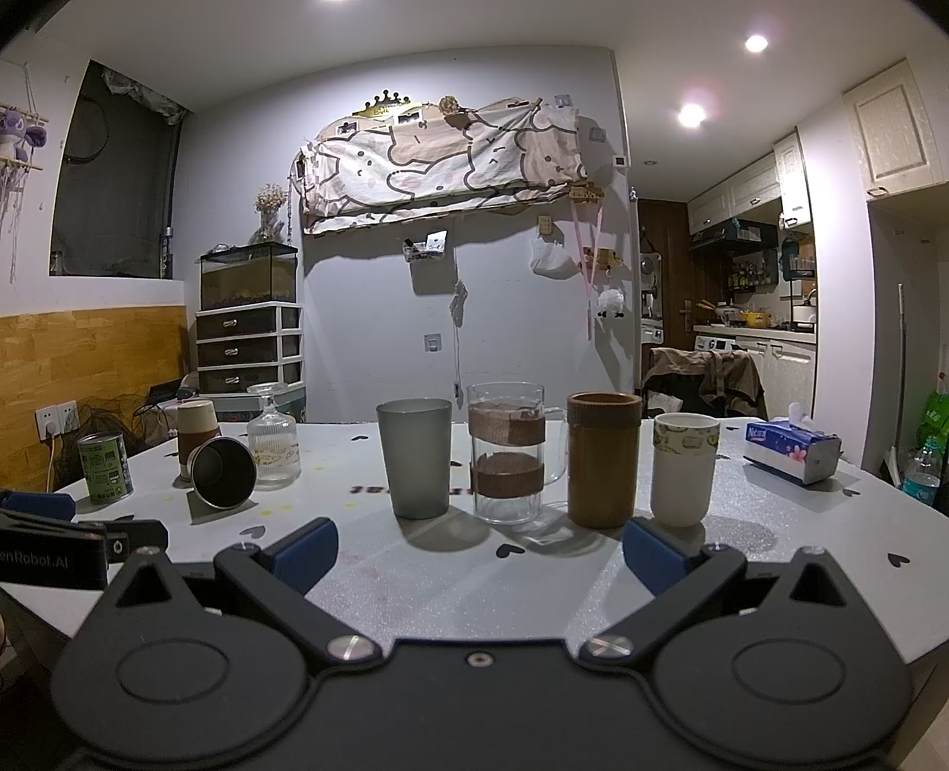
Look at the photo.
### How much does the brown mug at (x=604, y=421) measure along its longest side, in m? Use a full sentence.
Measured end to end, the brown mug at (x=604, y=421) is approximately 0.132 m.

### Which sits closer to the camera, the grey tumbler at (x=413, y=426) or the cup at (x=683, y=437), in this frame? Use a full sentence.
Comparing the grey tumbler at (x=413, y=426) and the cup at (x=683, y=437), the smaller distance from the camera belongs to the cup.

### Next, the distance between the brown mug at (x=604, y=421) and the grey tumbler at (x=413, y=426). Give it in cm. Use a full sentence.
The distance from the brown mug at (x=604, y=421) to the grey tumbler at (x=413, y=426) is 17.3 cm.

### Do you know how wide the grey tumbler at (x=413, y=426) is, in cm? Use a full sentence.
The span of the grey tumbler at (x=413, y=426) from edge to edge is 6.4 cm.

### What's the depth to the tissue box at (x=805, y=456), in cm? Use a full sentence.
Along the camera's viewing axis, the tissue box at (x=805, y=456) is 41.7 cm out.

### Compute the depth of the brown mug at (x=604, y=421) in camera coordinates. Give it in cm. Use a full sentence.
The brown mug at (x=604, y=421) lies at roughly 37.7 cm from the camera.

